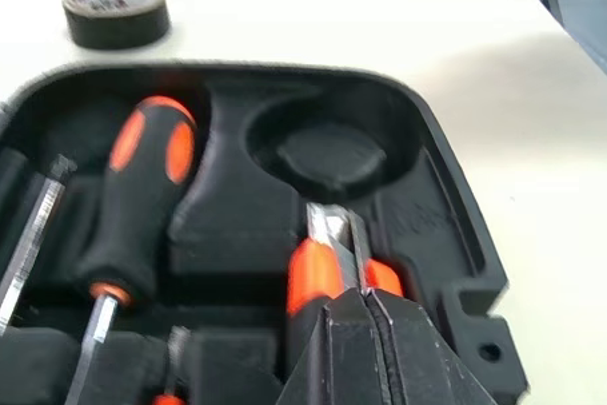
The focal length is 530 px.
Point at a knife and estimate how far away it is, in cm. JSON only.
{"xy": [319, 262], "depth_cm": 12.4}
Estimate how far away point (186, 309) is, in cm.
14.0
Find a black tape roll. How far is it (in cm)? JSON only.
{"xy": [118, 12], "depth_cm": 24.8}
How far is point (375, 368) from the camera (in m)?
0.07
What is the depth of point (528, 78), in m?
0.25
